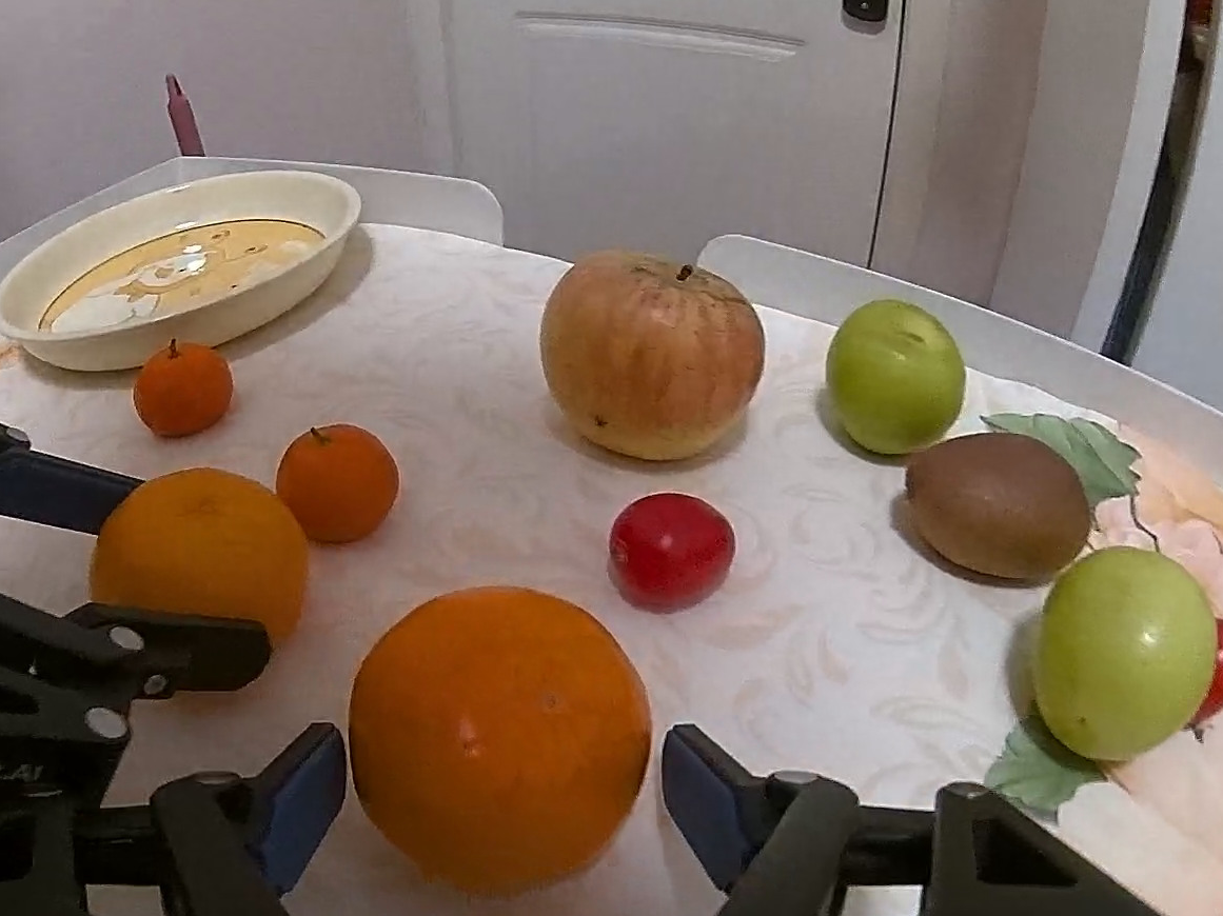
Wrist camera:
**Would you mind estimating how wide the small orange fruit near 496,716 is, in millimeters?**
52 millimeters

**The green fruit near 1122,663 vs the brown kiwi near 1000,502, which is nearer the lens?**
The green fruit

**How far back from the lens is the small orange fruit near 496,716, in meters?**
0.120 meters

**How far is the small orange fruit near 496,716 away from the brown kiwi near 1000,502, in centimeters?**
17.1 centimeters

